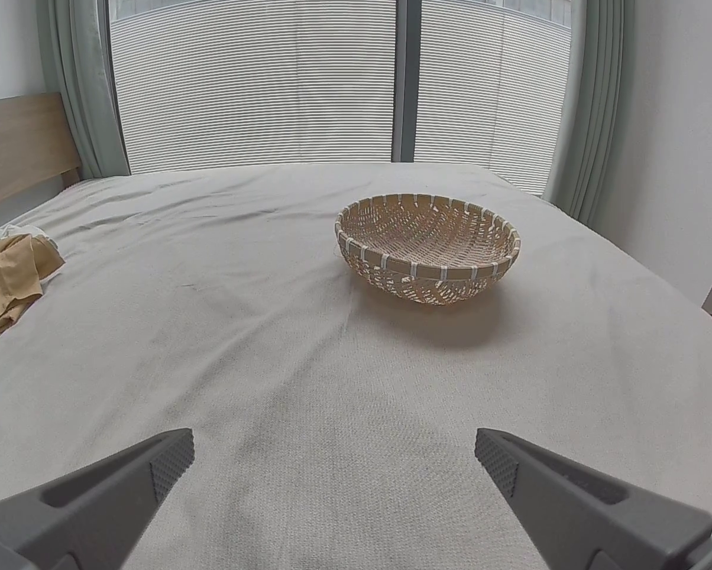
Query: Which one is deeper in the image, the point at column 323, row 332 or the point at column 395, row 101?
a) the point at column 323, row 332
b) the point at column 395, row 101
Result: b
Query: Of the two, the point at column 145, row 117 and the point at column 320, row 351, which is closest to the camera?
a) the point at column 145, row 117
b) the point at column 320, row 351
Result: b
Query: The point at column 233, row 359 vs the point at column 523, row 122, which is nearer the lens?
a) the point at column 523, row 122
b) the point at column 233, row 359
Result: b
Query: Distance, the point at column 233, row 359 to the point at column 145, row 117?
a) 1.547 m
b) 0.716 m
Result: a
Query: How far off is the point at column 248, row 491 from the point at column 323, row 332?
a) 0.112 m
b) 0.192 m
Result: b
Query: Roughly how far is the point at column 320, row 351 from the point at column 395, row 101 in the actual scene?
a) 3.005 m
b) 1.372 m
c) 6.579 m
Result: b
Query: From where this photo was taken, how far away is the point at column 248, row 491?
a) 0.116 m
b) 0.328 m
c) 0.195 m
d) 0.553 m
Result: c
